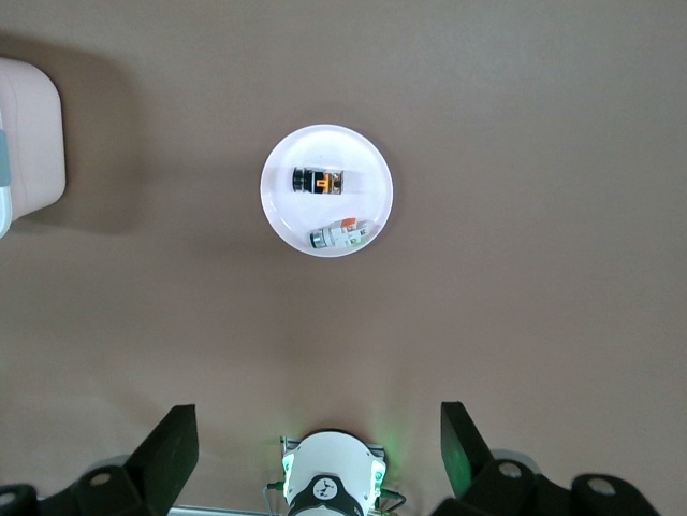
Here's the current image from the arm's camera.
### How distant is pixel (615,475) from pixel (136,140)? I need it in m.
approximately 0.953 m

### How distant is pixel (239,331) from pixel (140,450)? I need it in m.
approximately 0.581 m

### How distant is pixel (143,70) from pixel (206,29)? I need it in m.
approximately 0.105 m

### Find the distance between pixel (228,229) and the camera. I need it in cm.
approximately 62.4 cm

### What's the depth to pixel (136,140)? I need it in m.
approximately 0.589 m

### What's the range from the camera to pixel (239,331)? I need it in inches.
approximately 26.9 in

